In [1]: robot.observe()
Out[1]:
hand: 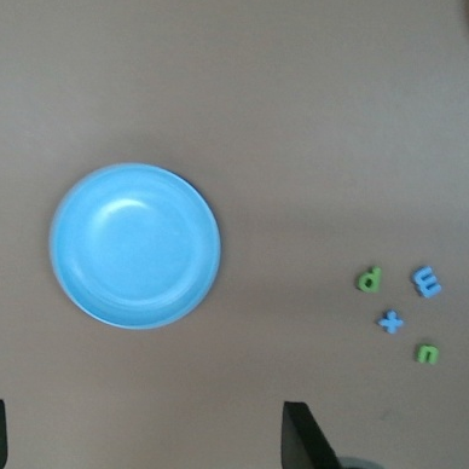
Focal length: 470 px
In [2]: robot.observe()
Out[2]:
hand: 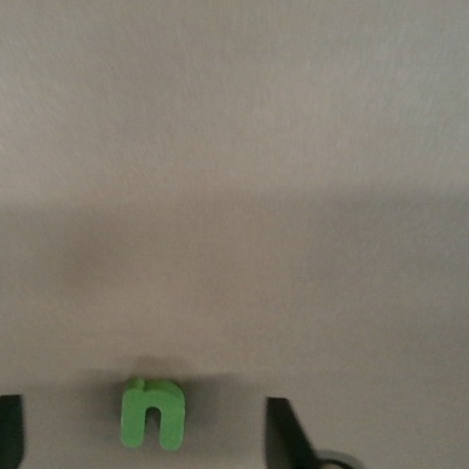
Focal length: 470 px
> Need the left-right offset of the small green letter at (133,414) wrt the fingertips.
left: 0.4 centimeters
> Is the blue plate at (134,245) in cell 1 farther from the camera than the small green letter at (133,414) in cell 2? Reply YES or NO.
YES
